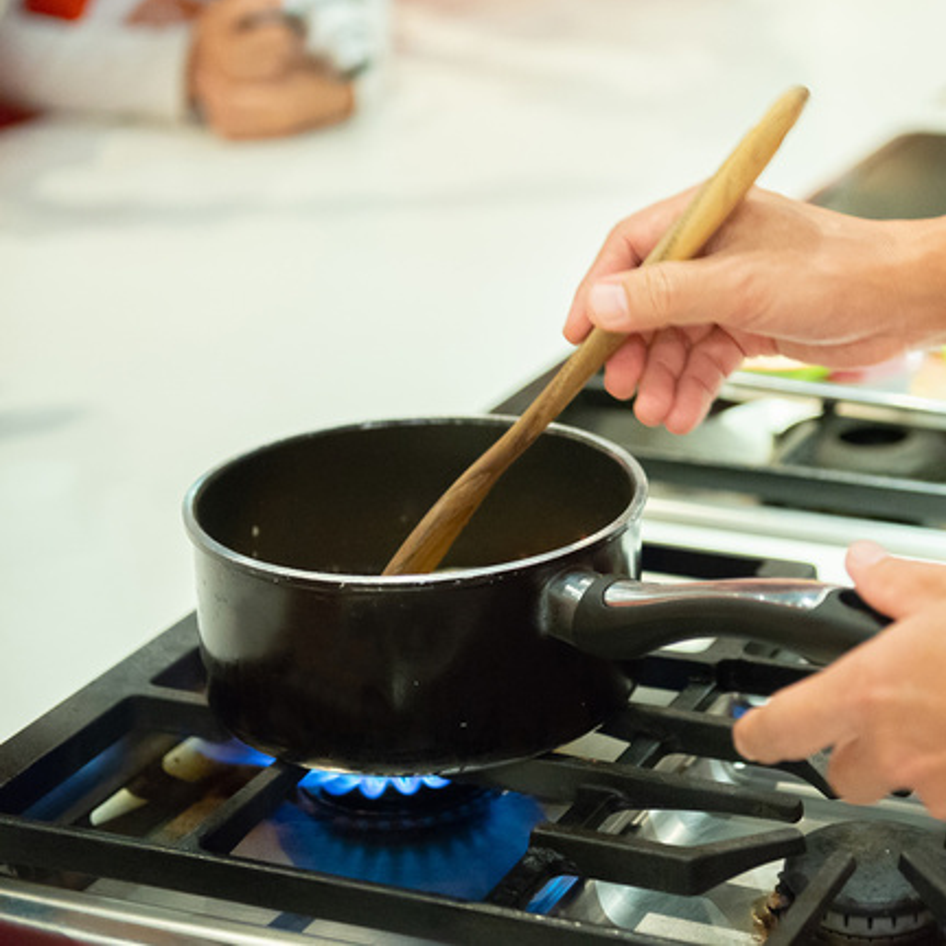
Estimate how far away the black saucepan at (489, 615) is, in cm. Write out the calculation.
Endpoints: (213, 711), (879, 615)
Real size ≈ 24.2 cm
Size in pixels = sqrt((879 - 213)^2 + (711 - 615)^2) = 673 px
Focal length ≈ 3780 px
Depth = focal length * real size / size in pixels = 3780 * 24.2 / 673 = 135.9 cm
